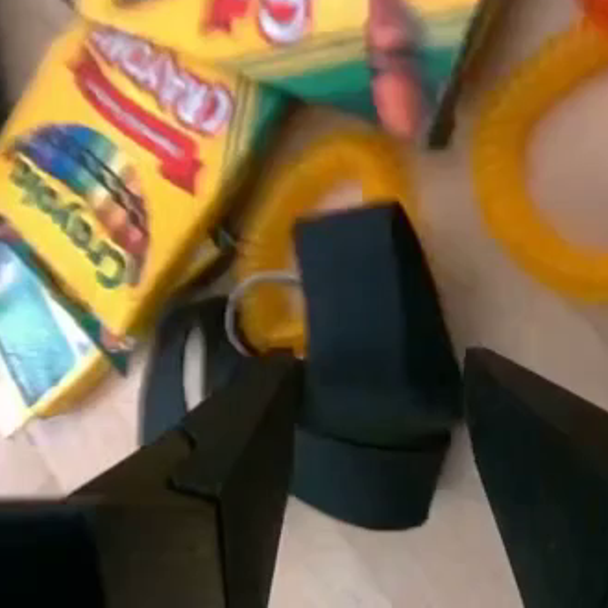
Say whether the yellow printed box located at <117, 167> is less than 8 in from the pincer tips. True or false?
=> true
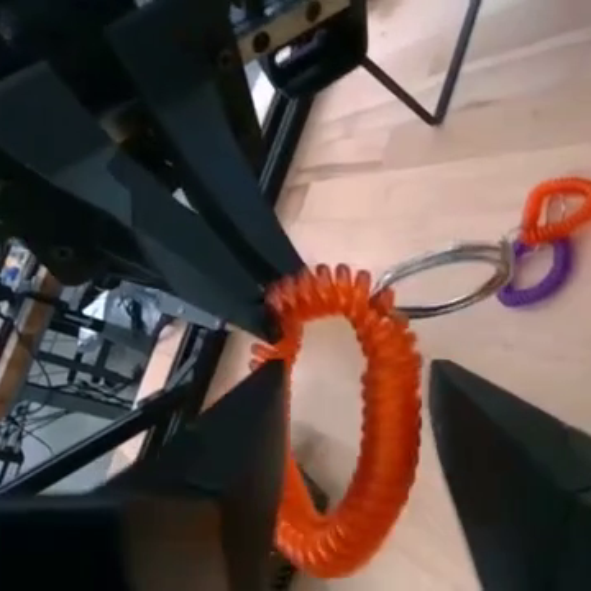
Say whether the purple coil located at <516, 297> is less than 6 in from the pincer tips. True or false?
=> false
